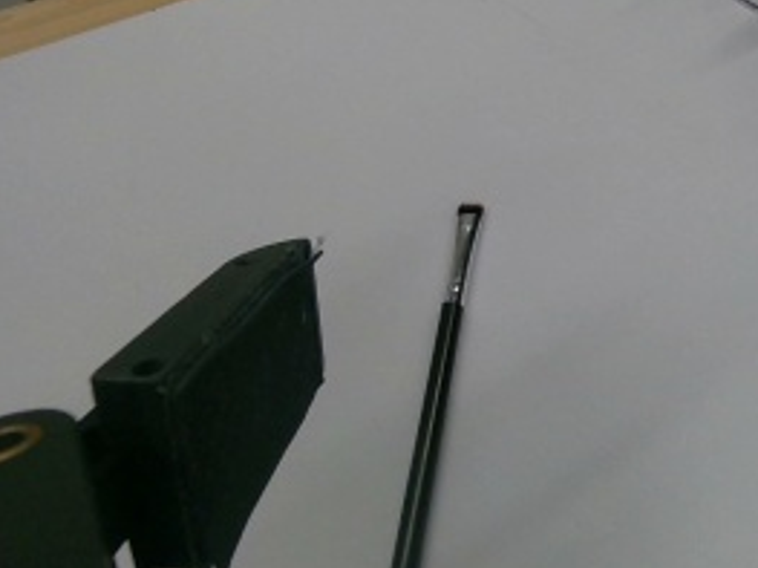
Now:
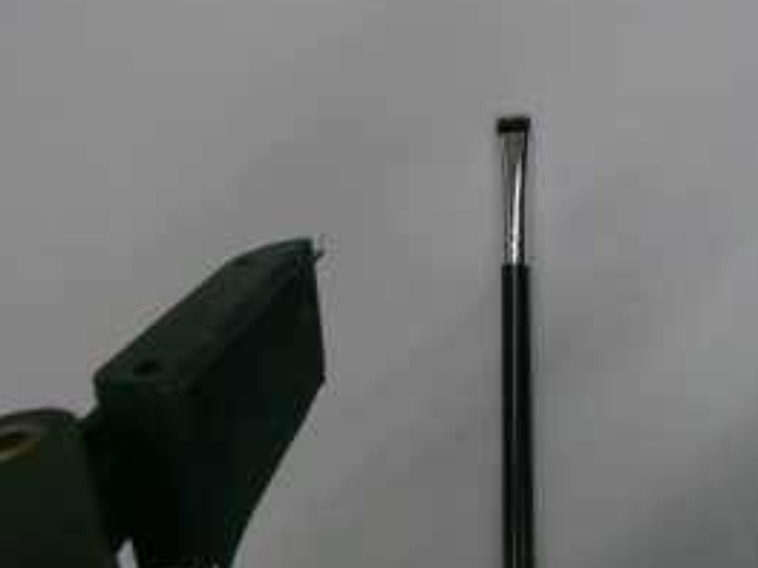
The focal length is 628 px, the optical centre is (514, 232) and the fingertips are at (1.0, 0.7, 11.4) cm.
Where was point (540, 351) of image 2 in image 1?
[462, 371]
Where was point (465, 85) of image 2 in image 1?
[437, 179]
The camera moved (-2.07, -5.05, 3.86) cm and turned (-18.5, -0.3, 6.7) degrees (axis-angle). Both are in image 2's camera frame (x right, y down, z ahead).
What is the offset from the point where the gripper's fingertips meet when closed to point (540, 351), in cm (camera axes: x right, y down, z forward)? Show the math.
Same point in image 1: (462, 371)
Lens distortion: small
Without the rotation = (462, 371) rotated by (18.5, 0.3, -6.7) degrees = (471, 171)
Parallax in y = 171 - 351 = -180 px
Pixels from centre = 171 - 232 = -61 px
Depth = (focal length · move down - pixels from centre · move ahead) / parallax = (628 · (-5.05) - (-61) · 3.86) / (-180) = (-3171.4 - (-235.46)) / (-180) = -2935.94 / (-180) = 16.3 cm
Right of the camera = (x - centre x) · depth / focal length = (540 - 514) · 16.3 / 628 = 0.7 cm
Down from the camera = (y - centre y) · depth / focal length = (351 - 232) · 16.3 / 628 = 3.1 cm
Offset = (right, down, depth) - fingertips = (0.7, 3.1, 16.3) - (1.0, 0.7, 11.4) = (-0.3, 2.4, 4.9) cm
If I closed now, would that point be between the fingertips? no
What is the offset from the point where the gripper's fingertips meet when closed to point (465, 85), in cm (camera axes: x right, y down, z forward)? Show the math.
Same point in image 1: (437, 179)
Lens distortion: small
Without the rotation = (437, 179) rotated by (18.5, 0.3, -6.7) degrees = (415, -28)
Parallax in y = -28 - 85 = -113 px
Pixels from centre = -28 - 232 = -260 px
Depth = (focal length · move down - pixels from centre · move ahead) / parallax = (628 · (-5.05) - (-260) · 3.86) / (-113) = (-3171.4 - (-1003.6)) / (-113) = -2167.8 / (-113) = 19.2 cm
Right of the camera = (x - centre x) · depth / focal length = (465 - 514) · 19.2 / 628 = -1.5 cm
Down from the camera = (y - centre y) · depth / focal length = (85 - 232) · 19.2 / 628 = -4.5 cm
Offset = (right, down, depth) - fingertips = (-1.5, -4.5, 19.2) - (1.0, 0.7, 11.4) = (-2.5, -5.2, 7.8) cm
If I closed now, would that point be between the fingertips? no
